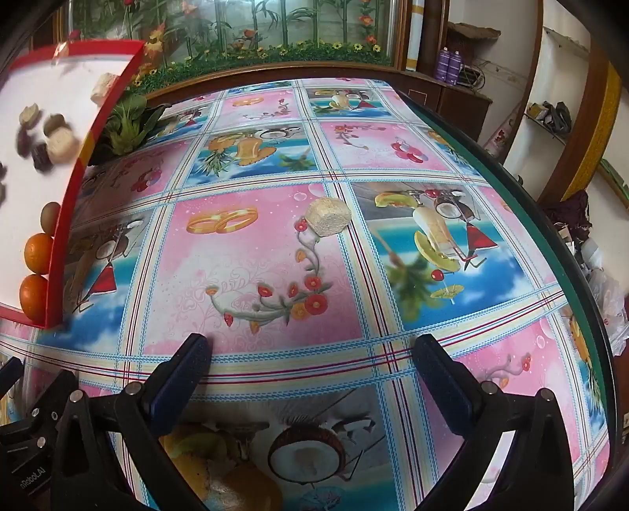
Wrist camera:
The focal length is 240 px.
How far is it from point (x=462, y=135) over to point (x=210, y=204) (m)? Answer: 0.345 meters.
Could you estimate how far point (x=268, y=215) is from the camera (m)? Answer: 0.167 meters.
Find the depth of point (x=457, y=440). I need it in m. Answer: 0.079 meters.
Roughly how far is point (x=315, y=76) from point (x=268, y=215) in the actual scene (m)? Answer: 1.126 meters.
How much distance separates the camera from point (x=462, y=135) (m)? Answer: 0.266 meters.
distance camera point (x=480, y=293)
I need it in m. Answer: 0.129 meters.
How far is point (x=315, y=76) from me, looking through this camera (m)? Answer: 0.891 meters.
